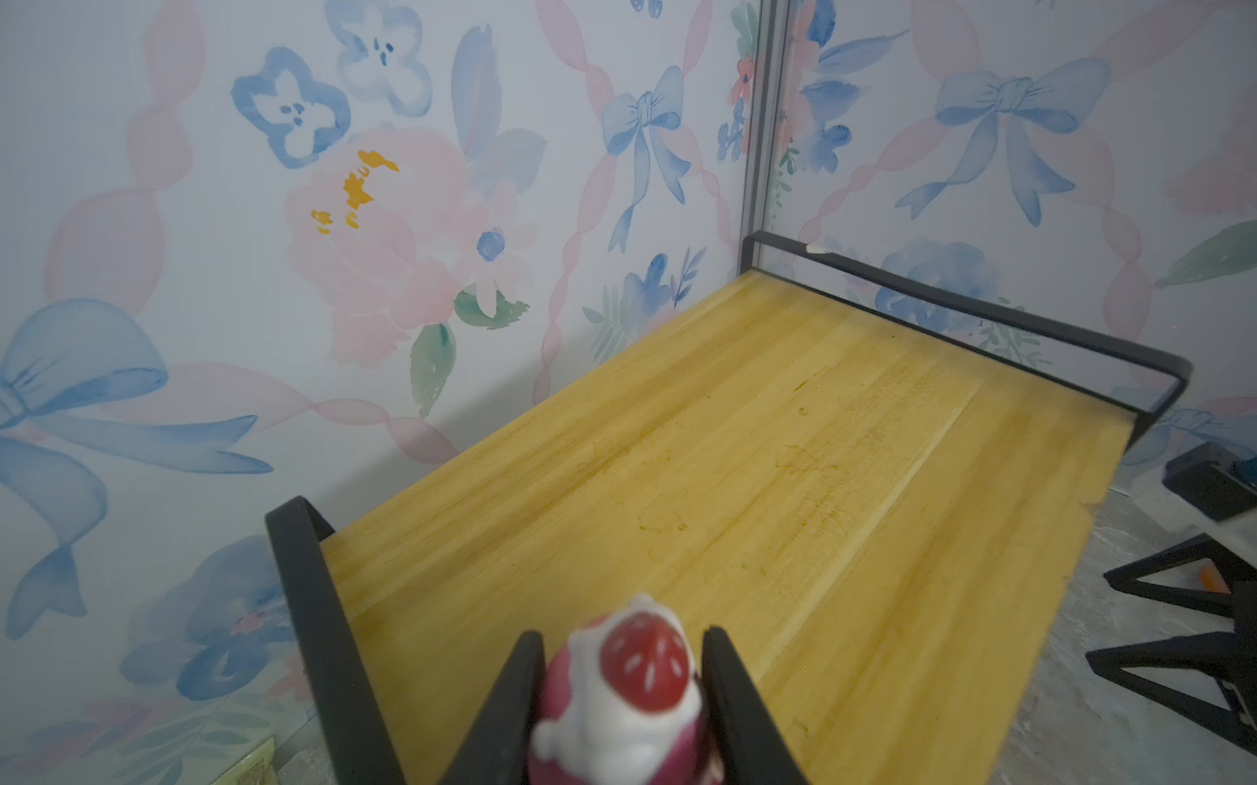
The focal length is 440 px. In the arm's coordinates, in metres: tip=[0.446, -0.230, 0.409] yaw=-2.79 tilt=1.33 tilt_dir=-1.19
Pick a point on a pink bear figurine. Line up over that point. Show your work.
Pink bear figurine: pixel (639, 679)
Going straight down, the gripper lands at: (615, 656)
Gap right in the image: about 0.007 m
Gap up in the image: about -0.014 m
Image right, in the arm's axes = (cos(yaw), sin(yaw)) = (cos(-2.79), sin(-2.79)) = (-0.939, -0.344)
Image up, in the arm's axes = (-sin(yaw), cos(yaw)) = (0.344, -0.939)
Move = gap right * image right + gap up * image up = 0.007 * (-0.939, -0.344) + (-0.014) * (0.344, -0.939) = (-0.011, 0.011) m
Goal = tip + move = (0.446, -0.230) + (-0.011, 0.011) = (0.435, -0.219) m
Length of the move = sqrt((-0.011)^2 + 0.011^2) = 0.016 m
Lined up before the move (within 0.02 m)? 0.016 < 0.02, so yes
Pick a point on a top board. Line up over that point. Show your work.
Top board: pixel (783, 476)
Going straight down, the gripper lands at: (615, 656)
Gap right in the image: about 0.066 m
Gap up in the image: about 0.080 m
Image right, in the arm's axes = (cos(yaw), sin(yaw)) = (cos(-2.79), sin(-2.79)) = (-0.939, -0.344)
Image up, in the arm's axes = (-sin(yaw), cos(yaw)) = (0.344, -0.939)
Move = gap right * image right + gap up * image up = 0.066 * (-0.939, -0.344) + 0.080 * (0.344, -0.939) = (-0.034, -0.098) m
Goal = tip + move = (0.446, -0.230) + (-0.034, -0.098) = (0.412, -0.328) m
Length of the move = sqrt((-0.034)^2 + (-0.098)^2) = 0.104 m
Lined up before the move (within 0.02 m)? 0.104 >= 0.02, so no
